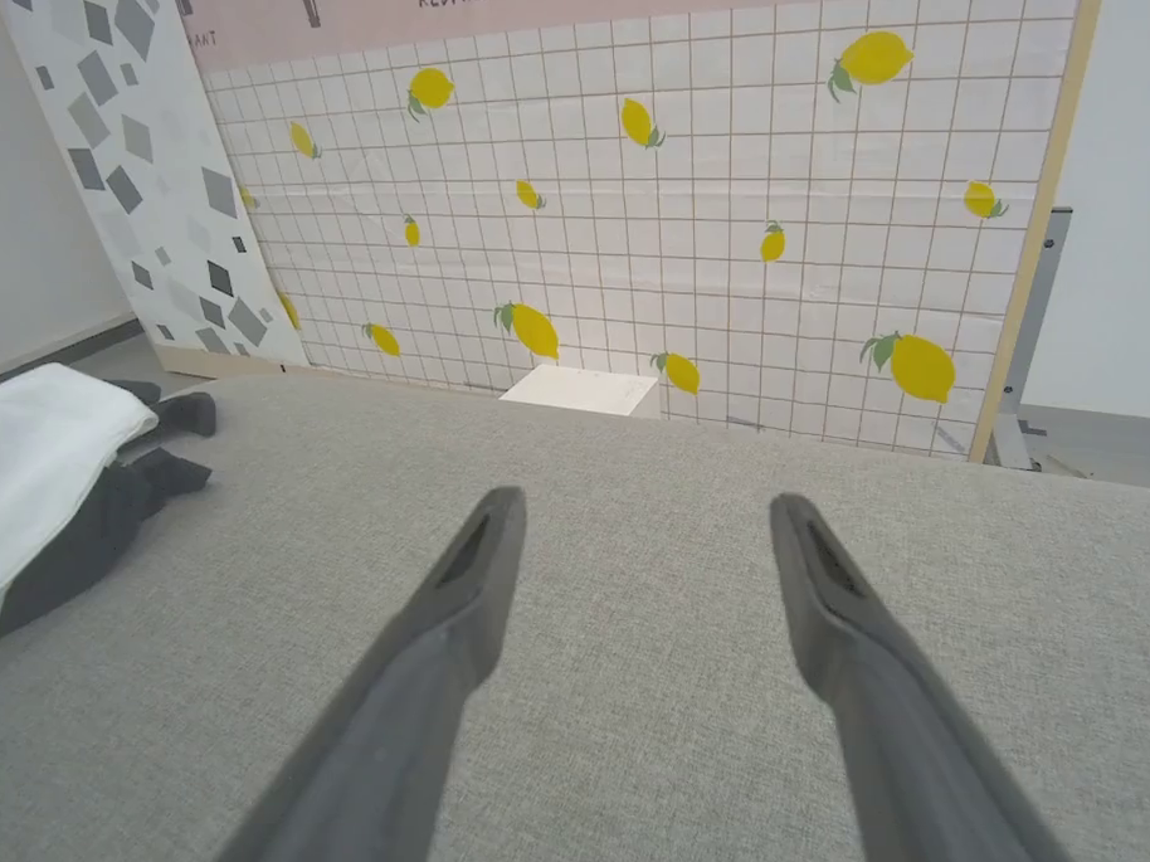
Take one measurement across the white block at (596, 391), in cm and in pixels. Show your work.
Actual size ≈ 23.5 cm
Opposite edges: (518, 381), (659, 399)
Size in pixels = √((659 − 518)² + (399 − 381)²) = 142 px
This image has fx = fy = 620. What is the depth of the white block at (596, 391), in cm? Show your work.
Depth = focal length × actual size ÷ size in pixels = 620 × 23.5 ÷ 142 = 102.6 cm
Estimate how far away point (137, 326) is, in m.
1.83
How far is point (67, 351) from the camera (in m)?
1.68
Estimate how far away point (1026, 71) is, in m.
0.61
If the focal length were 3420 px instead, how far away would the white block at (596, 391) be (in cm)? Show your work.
Depth = focal length × actual size ÷ size in pixels = 3420 × 23.5 ÷ 142 = 566.0 cm
